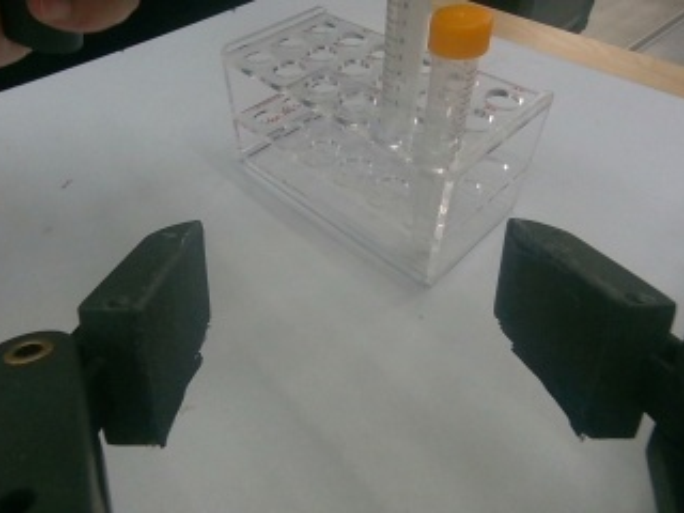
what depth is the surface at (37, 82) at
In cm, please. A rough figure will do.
37 cm
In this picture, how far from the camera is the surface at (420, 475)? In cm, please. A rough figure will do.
18 cm
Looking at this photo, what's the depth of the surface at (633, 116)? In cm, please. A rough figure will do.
34 cm
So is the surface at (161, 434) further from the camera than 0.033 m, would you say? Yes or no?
yes
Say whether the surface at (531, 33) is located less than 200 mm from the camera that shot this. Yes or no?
no
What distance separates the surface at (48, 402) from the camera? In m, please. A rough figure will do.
0.06 m
